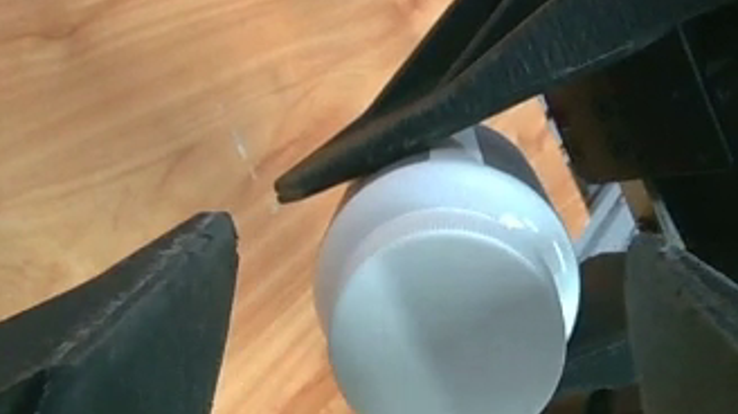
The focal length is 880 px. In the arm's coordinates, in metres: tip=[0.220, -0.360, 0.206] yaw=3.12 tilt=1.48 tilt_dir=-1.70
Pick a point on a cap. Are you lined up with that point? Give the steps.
Cap: at (446, 316)
Where the gripper would land if lowered straight down: (428, 247)
Error right in the picture ≈ -0.001 m
Error up in the picture ≈ -0.014 m
Picture right, in the arm's axes = (cos(yaw), sin(yaw)) = (cos(3.12), sin(3.12)) = (-1.000, 0.022)
Picture up, in the arm's axes = (-sin(yaw), cos(yaw)) = (-0.022, -1.000)
Move = error right × picture right + error up × picture up = -0.001 × (-1.000, 0.022) + (-0.014) × (-0.022, -1.000) = (0.001, 0.014) m
Target = tip + move = (0.220, -0.360) + (0.001, 0.014) = (0.221, -0.346) m
Distance to move = √(0.001² + 0.014²) = 0.014 m
Lined up (within 0.02 m)? 0.014 < 0.02, so yes
